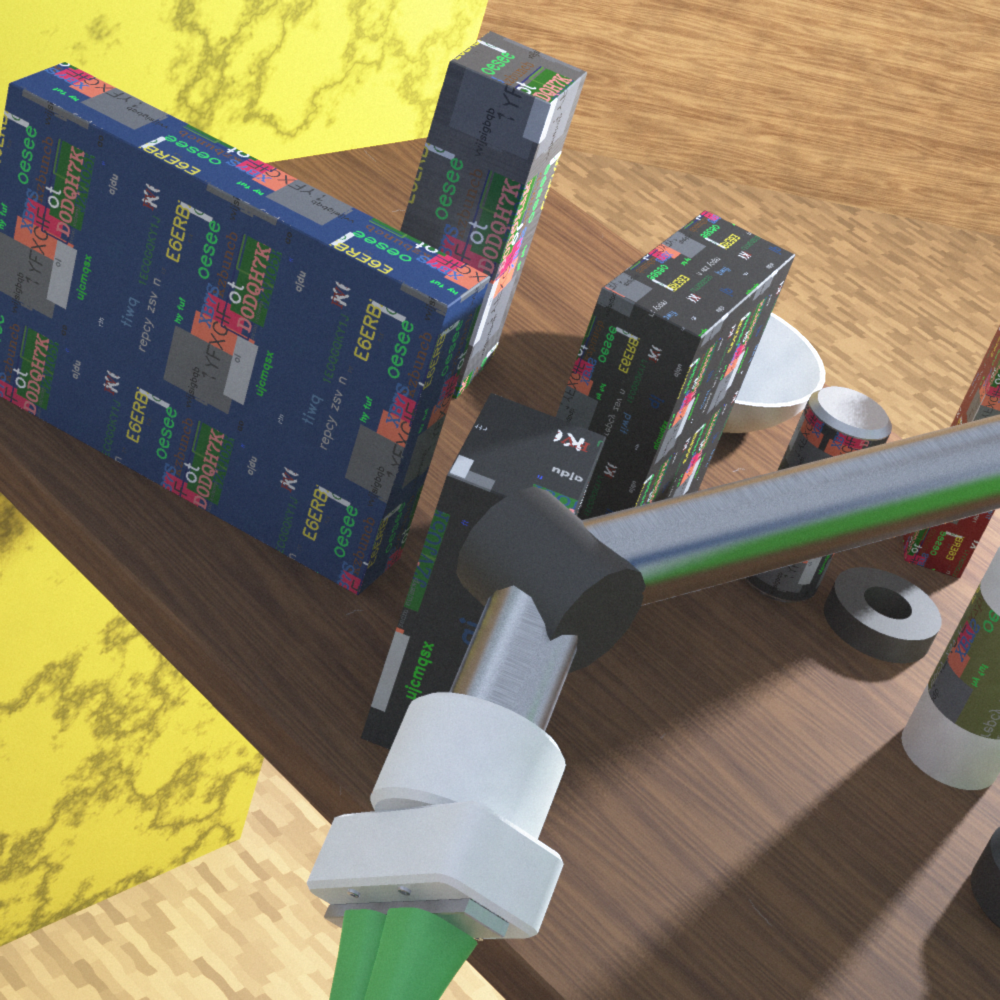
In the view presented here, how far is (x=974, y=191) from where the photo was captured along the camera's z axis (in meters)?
4.171

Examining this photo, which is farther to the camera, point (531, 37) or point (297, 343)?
point (531, 37)

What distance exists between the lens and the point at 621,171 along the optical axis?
3972 mm

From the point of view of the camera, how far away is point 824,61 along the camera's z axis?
3.951 metres

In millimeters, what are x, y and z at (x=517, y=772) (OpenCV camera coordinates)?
(6, 101, 764)

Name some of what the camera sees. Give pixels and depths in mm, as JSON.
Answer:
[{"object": "box", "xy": [223, 324], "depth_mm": 1140}]

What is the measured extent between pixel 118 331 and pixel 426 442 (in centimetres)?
18.9

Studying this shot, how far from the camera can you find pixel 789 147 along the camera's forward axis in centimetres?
405.2

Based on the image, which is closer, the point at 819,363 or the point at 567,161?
the point at 819,363

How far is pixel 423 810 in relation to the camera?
753mm

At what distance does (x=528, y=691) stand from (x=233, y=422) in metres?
0.426

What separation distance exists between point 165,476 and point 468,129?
0.958ft

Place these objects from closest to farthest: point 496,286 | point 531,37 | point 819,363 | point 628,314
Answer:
point 628,314, point 496,286, point 819,363, point 531,37

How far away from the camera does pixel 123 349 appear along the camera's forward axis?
117.9 centimetres

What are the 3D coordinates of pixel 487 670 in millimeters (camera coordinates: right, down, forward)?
(-5, 65, 791)

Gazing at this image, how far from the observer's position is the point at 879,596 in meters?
1.311

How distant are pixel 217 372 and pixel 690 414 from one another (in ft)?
0.873

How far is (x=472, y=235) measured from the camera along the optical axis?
1.322 meters
